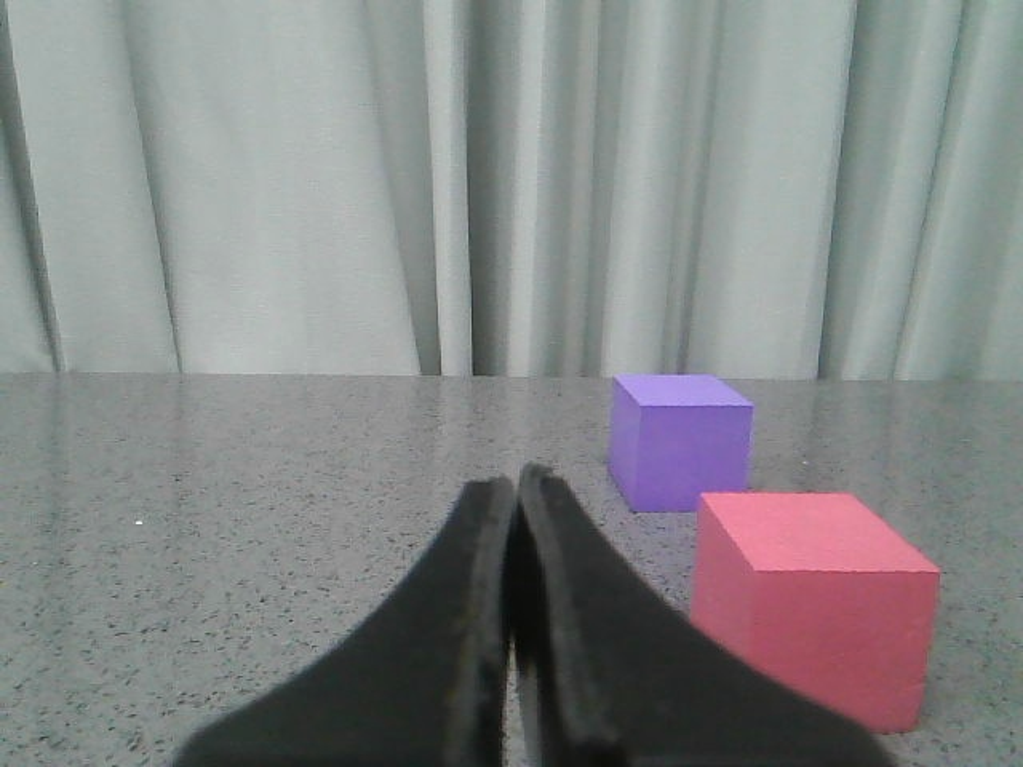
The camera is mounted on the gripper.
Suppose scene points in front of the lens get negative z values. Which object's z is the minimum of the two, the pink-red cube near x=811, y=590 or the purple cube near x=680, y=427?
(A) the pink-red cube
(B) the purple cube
B
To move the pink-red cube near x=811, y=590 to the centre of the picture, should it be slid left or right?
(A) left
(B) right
A
